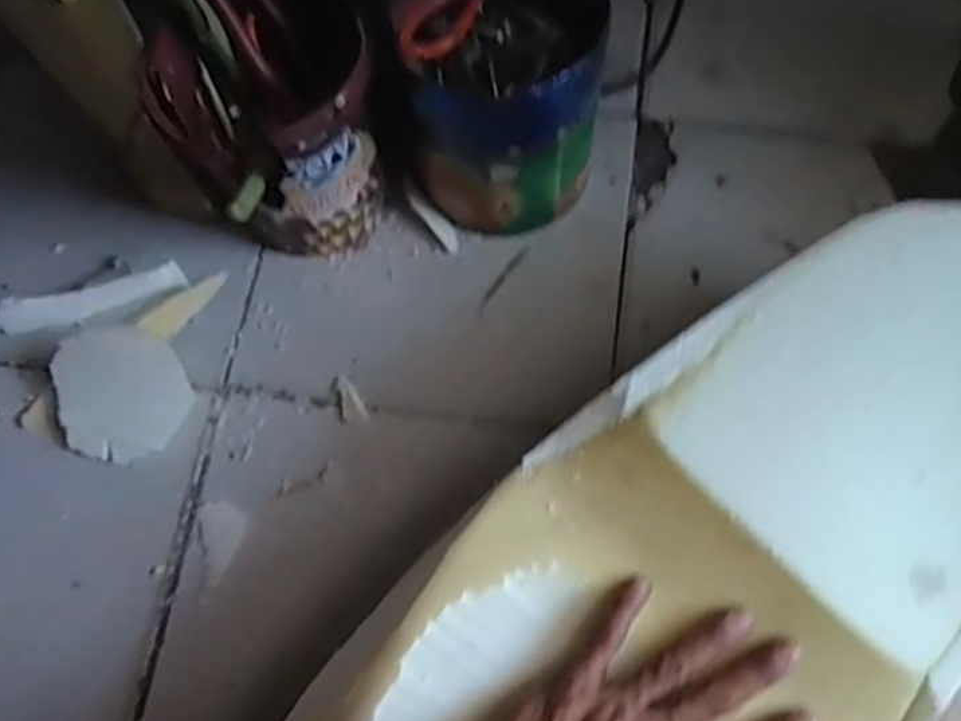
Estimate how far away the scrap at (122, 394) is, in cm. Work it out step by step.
Opposite edges: (54, 396), (195, 396)
Actual size ≈ 10.8 cm
Size in the image = 195 - 54 = 141 px
Focal length ≈ 760 px
Depth = focal length * actual size / size in the image = 760 * 10.8 / 141 = 58.2 cm
